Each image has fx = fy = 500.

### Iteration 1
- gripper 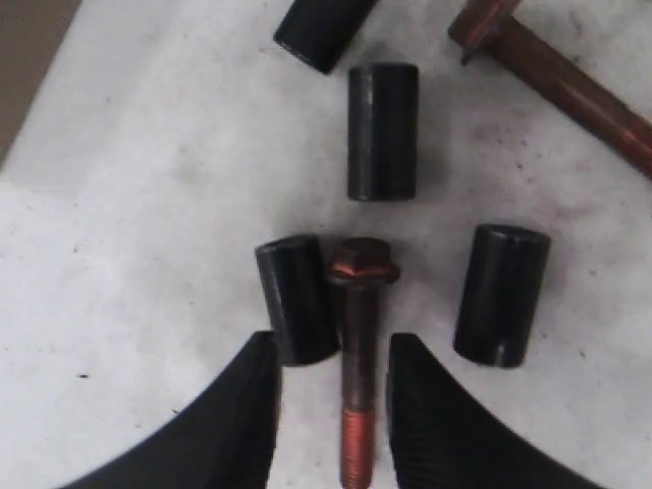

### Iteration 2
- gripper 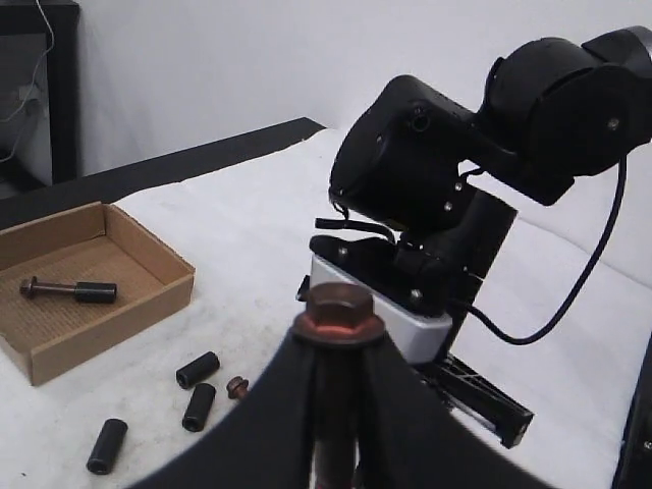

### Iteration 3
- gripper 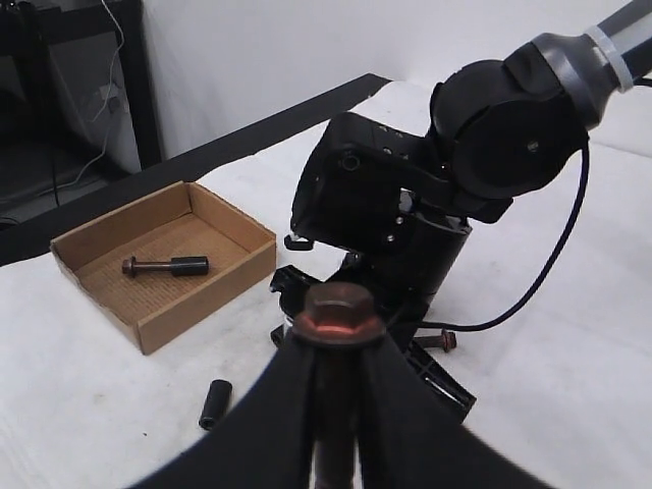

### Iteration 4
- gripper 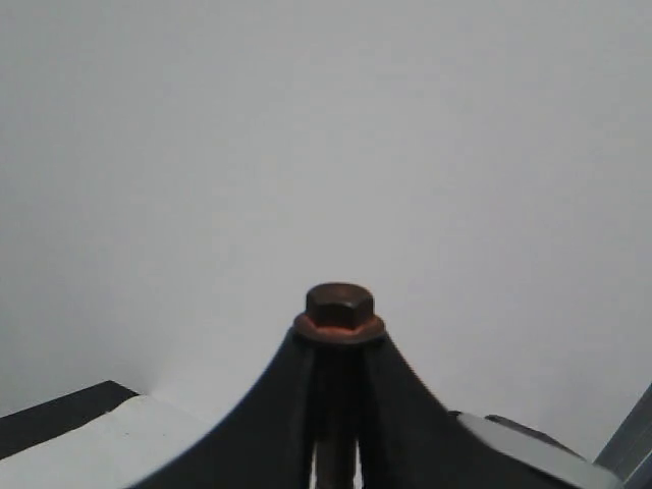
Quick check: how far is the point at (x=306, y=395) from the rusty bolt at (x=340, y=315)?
21 mm

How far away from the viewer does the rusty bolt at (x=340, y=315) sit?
106 mm

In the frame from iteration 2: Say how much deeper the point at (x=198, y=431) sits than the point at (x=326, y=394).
294 mm

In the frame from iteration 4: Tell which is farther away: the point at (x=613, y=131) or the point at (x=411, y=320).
The point at (x=411, y=320)

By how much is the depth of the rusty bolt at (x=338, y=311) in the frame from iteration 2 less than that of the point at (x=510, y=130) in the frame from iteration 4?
506 mm

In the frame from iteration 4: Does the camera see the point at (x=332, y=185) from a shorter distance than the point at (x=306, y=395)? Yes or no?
No

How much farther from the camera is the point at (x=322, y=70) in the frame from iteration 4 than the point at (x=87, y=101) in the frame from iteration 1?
528 mm

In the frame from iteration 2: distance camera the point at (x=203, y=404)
397 mm

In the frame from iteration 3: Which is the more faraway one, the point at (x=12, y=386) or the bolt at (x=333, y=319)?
The point at (x=12, y=386)

